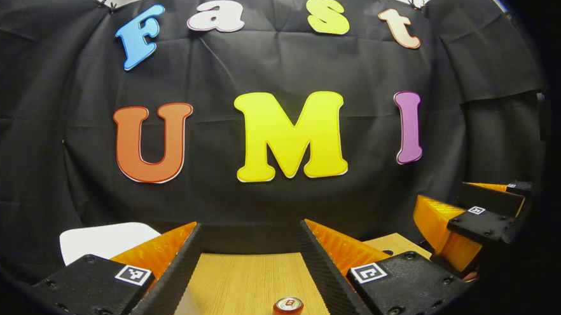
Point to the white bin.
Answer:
(103, 238)

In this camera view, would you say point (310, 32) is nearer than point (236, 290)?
No

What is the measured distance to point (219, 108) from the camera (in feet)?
1.960

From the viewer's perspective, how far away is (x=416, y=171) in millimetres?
682

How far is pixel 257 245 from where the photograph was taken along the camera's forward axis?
633 mm

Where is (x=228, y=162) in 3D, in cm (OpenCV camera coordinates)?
(-15.7, 1.8, 59.8)

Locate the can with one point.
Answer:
(287,311)

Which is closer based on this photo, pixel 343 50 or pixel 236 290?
pixel 236 290

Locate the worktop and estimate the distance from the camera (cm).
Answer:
(236, 288), 47.9 cm

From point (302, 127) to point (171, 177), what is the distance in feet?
1.468

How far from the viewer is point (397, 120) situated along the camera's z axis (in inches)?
25.62

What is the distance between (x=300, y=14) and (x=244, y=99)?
0.482 metres

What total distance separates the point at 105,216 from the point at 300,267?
76.1cm

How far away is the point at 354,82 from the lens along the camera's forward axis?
62.4cm

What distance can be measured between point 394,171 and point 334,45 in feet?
1.863

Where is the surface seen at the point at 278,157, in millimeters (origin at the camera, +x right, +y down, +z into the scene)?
(-4, -1, 606)

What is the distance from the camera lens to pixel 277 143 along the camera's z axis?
1.984 feet

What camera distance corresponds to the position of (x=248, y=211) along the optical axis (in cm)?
60.9

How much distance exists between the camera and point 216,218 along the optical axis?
1.959 ft
